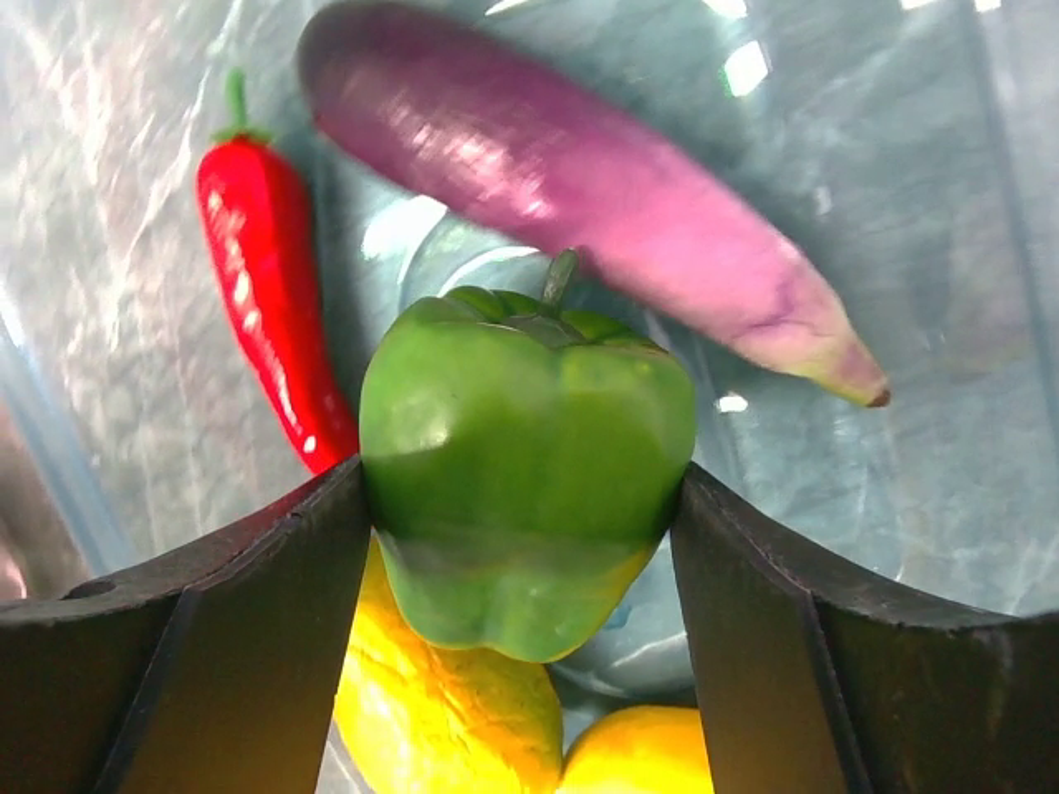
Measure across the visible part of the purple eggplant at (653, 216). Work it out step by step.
Actual size ~ 15.2 cm
Endpoints: (303, 38), (848, 316)
Apparent size = sqrt((848 - 303)**2 + (316 - 38)**2) = 612 px
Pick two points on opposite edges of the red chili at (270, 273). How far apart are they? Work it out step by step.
Actual size ~ 3.0 cm
Endpoints: (219, 286), (315, 262)
Apparent size = sqrt((315 - 219)**2 + (286 - 262)**2) = 99 px
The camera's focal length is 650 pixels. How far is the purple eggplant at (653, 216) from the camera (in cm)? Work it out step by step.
Depth = focal length * actual size / apparent size = 650 * 15.2 / 612 = 16.1 cm
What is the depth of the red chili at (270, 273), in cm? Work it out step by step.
Depth = focal length * actual size / apparent size = 650 * 3.0 / 99 = 19.7 cm
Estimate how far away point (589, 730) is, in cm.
22.2
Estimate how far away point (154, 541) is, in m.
0.310
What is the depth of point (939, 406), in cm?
17.3
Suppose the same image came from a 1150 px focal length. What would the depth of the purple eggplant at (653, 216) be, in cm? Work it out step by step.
Depth = focal length * actual size / apparent size = 1150 * 15.2 / 612 = 28.6 cm
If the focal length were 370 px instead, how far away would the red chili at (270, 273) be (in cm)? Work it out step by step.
Depth = focal length * actual size / apparent size = 370 * 3.0 / 99 = 11.2 cm
